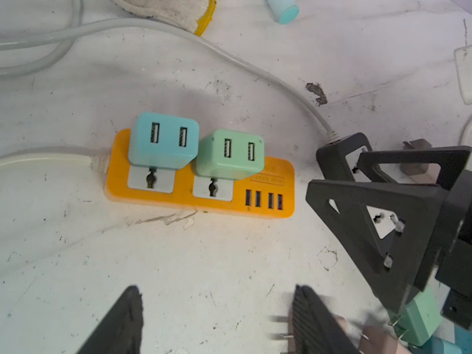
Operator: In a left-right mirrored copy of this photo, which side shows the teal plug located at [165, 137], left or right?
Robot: right
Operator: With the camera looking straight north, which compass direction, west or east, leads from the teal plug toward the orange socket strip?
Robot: east
